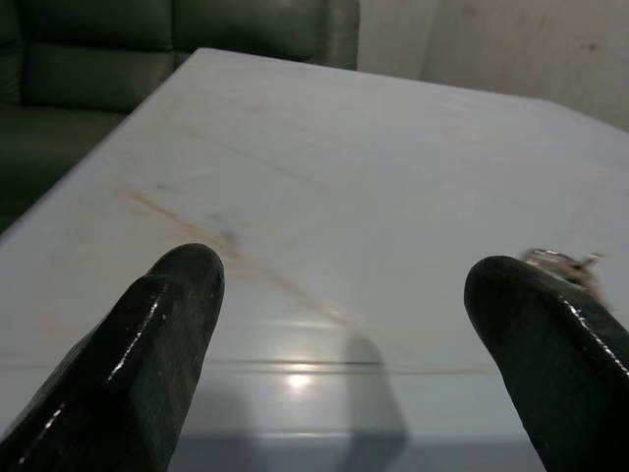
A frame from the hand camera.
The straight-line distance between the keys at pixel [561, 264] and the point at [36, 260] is 30.7 cm.
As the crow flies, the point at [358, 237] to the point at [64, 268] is 16.7 cm.
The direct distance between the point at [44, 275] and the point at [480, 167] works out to 39.1 cm.
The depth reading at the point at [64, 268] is 19.6 cm.
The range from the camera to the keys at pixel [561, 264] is 26.1 cm.
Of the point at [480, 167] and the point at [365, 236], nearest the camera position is the point at [365, 236].
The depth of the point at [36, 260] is 19.8 cm.
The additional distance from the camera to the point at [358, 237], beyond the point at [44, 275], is 7.5 cm.
